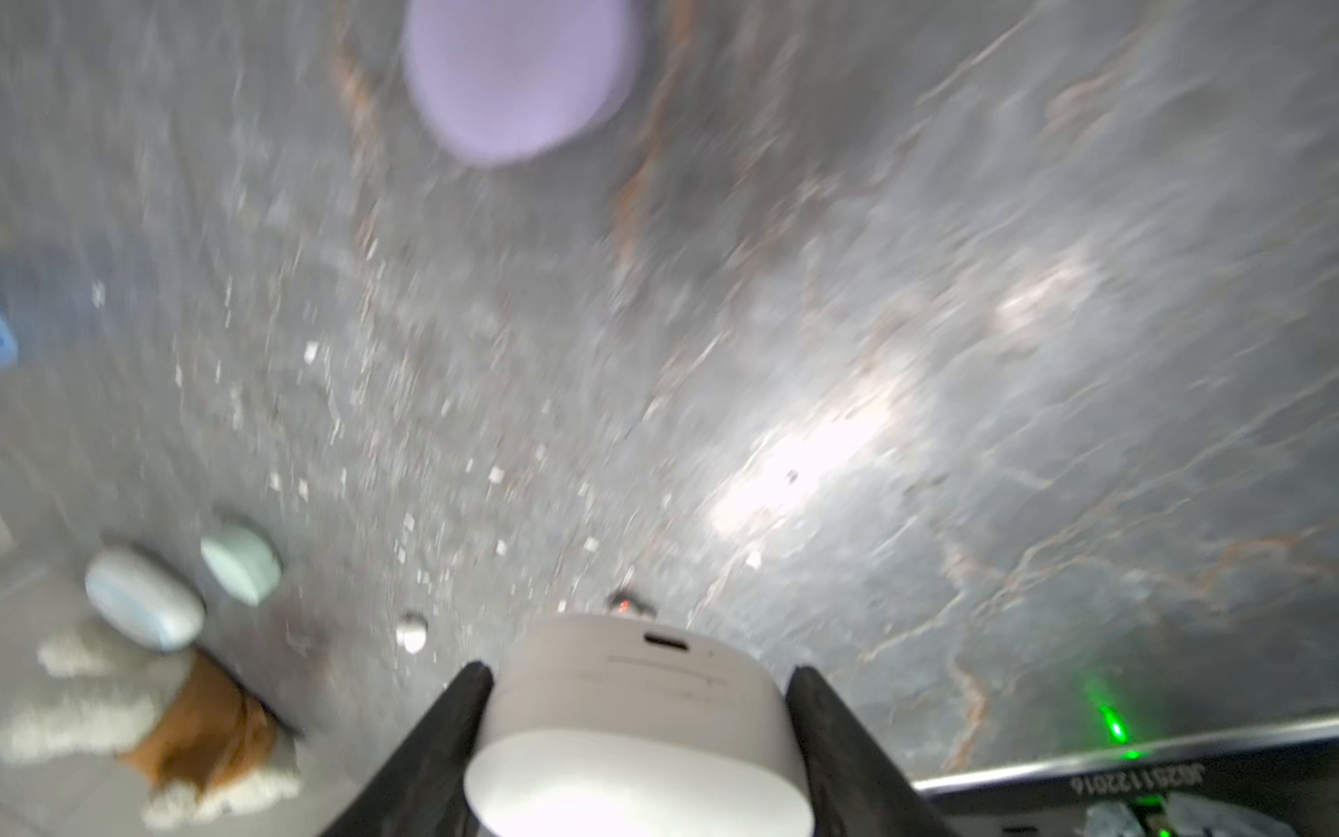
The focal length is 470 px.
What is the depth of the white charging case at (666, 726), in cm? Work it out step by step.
Actual size ≈ 5.1 cm
Edge pixels: (480, 726), (791, 726)
Apparent size = 791 - 480 = 311 px
Distance from the camera = focal length * actual size / apparent size = 470 * 5.1 / 311 = 7.7 cm
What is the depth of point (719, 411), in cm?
17.2
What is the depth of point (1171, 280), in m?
0.11
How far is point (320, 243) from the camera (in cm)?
19.2
